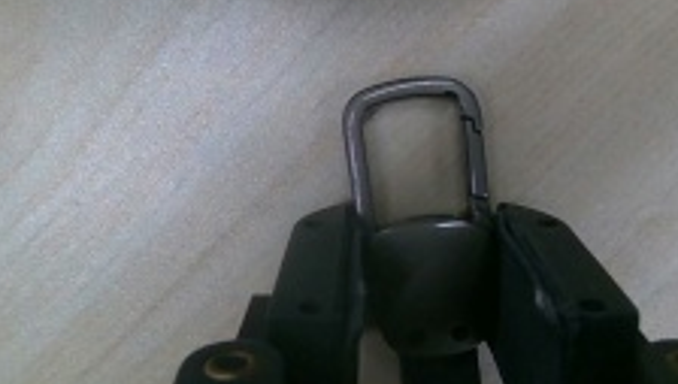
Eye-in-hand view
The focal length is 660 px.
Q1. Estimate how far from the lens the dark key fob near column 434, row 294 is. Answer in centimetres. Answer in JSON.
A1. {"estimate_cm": 8.7}

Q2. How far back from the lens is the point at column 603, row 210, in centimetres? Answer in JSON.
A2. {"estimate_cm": 10.6}

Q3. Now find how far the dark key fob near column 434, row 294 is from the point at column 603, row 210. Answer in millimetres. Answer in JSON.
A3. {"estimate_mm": 38}

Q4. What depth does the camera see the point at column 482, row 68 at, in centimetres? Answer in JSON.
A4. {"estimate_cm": 10.4}

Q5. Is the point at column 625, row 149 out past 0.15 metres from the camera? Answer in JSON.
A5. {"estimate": false}

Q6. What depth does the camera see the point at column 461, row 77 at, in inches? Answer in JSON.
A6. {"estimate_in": 4.1}

